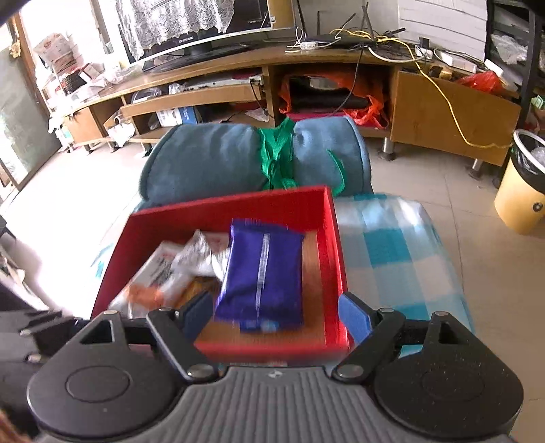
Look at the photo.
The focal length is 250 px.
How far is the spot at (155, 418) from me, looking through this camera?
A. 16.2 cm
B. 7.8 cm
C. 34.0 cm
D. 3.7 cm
D
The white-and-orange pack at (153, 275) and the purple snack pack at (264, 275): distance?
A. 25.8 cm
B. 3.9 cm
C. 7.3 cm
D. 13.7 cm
D
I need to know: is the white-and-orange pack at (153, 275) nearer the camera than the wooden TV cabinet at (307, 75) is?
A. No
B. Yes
B
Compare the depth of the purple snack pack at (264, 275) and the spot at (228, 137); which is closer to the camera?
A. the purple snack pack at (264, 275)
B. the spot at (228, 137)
A
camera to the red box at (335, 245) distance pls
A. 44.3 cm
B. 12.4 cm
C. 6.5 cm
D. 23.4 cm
D
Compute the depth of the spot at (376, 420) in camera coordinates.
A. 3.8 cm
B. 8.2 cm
A
